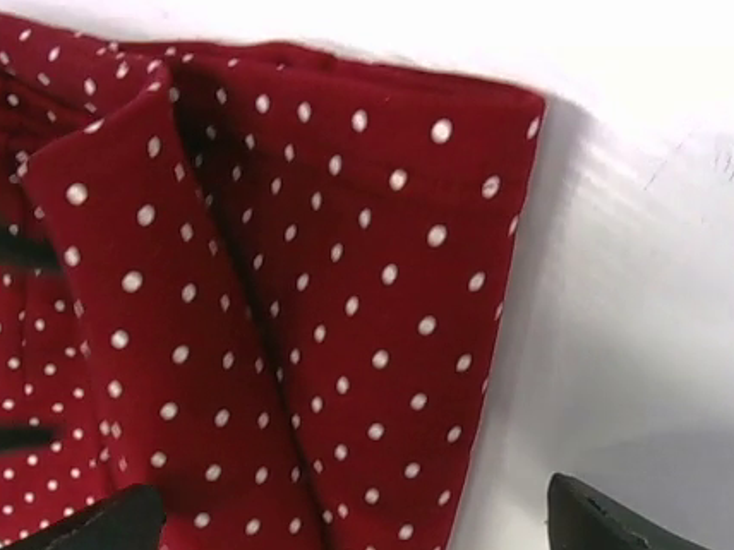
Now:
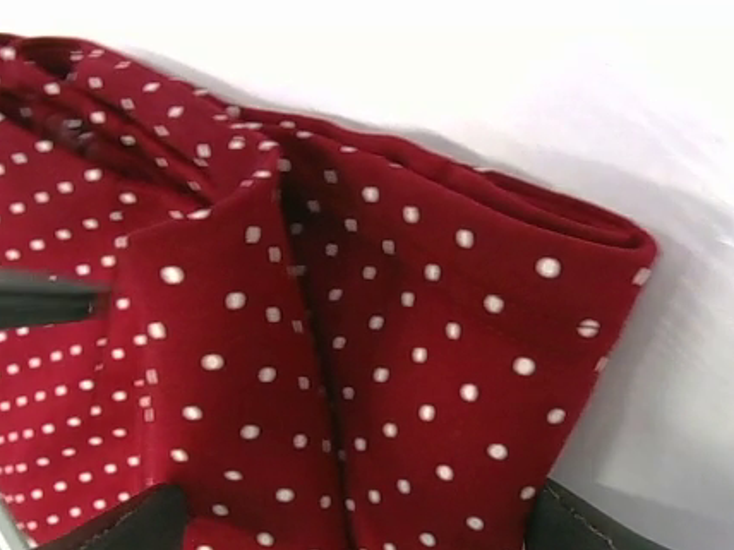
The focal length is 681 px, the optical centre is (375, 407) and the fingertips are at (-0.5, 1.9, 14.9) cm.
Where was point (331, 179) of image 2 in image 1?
[223, 98]
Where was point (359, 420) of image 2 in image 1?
[288, 333]
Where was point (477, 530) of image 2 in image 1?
[421, 409]
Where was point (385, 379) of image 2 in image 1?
[306, 285]
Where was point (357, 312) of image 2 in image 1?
[271, 227]
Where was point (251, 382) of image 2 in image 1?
[174, 301]
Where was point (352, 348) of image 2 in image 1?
[271, 264]
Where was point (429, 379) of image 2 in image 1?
[349, 273]
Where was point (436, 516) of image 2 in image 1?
[379, 406]
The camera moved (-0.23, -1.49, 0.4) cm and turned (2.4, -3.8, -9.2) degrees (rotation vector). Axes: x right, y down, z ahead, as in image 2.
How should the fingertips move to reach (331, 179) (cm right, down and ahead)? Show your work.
Match in image 1: (223, 98)
Lens distortion: small
Without the rotation = (223, 98) rotated by (-2.4, 3.8, 9.2) degrees = (319, 119)
Parallax in y = 119 - 179 = -60 px
Pixels from centre = 119 - 407 = -288 px
Depth = (focal length * move down - pixels from centre * move ahead) / parallax = (681 * (-1.49) - (-288) * 0.4) / (-60) = (-1014.69 - (-115.2)) / (-60) = -899.49 / (-60) = 15.0 cm
Right of the camera = (x - centre x) * depth / focal length = (331 - 375) * 15.0 / 681 = -1.0 cm
Down from the camera = (y - centre y) * depth / focal length = (179 - 407) * 15.0 / 681 = -5.0 cm
From the fingertips = (right, down, depth) - fingertips = (-1.0, -5.0, 15.0) - (-0.5, 1.9, 14.9) = (-0.5, -6.9, 0.1) cm
Would closing now pinch that exact spot? no
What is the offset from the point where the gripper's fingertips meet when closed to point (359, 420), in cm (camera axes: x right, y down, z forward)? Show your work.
Match in image 1: (288, 333)
Lens distortion: small
Without the rotation = (288, 333) rotated by (-2.4, 3.8, 9.2) degrees = (344, 353)
Parallax in y = 353 - 420 = -67 px
Pixels from centre = 353 - 407 = -54 px
Depth = (focal length * move down - pixels from centre * move ahead) / parallax = (681 * (-1.49) - (-54) * 0.4) / (-67) = (-1014.69 - (-21.6)) / (-67) = -993.09 / (-67) = 14.8 cm
Right of the camera = (x - centre x) * depth / focal length = (359 - 375) * 14.8 / 681 = -0.3 cm
Down from the camera = (y - centre y) * depth / focal length = (420 - 407) * 14.8 / 681 = 0.3 cm
From the fingertips = (right, down, depth) - fingertips = (-0.3, 0.3, 14.8) - (-0.5, 1.9, 14.9) = (0.2, -1.6, -0.1) cm
Would closing now pinch that exact spot? maybe
